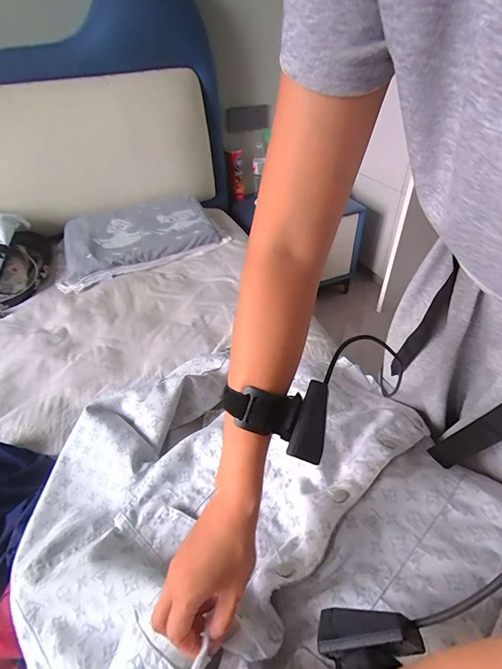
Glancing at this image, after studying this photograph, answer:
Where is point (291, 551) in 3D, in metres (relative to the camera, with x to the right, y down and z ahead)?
(0.045, 0.246, 0.378)

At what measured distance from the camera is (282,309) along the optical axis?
281mm

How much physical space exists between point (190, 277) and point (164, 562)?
844mm

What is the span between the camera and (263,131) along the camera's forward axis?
1427 millimetres

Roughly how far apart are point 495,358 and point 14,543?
0.68m

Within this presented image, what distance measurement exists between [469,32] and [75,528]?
1.923 ft

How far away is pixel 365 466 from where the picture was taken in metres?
0.42

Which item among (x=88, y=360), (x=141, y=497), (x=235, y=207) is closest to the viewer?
(x=141, y=497)

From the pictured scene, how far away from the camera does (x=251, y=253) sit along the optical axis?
283mm

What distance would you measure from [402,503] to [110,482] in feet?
1.28

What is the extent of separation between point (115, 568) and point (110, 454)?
0.549 ft

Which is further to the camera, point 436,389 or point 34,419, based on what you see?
point 34,419

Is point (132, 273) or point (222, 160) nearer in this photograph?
point (132, 273)

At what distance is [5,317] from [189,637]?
1.01 metres

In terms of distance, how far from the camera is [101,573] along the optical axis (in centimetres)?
36.1

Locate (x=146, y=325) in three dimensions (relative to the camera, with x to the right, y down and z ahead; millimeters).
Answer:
(-288, -24, 922)

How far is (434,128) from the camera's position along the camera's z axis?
204mm

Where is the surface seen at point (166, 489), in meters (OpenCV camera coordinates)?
(-0.119, 0.220, 0.474)

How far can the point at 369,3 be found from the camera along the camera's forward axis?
17.4 cm

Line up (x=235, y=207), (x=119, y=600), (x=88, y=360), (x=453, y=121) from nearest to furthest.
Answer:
(x=453, y=121)
(x=119, y=600)
(x=88, y=360)
(x=235, y=207)

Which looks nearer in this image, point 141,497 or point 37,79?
point 141,497

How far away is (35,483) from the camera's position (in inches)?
22.34

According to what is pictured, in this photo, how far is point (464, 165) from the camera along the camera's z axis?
0.589ft
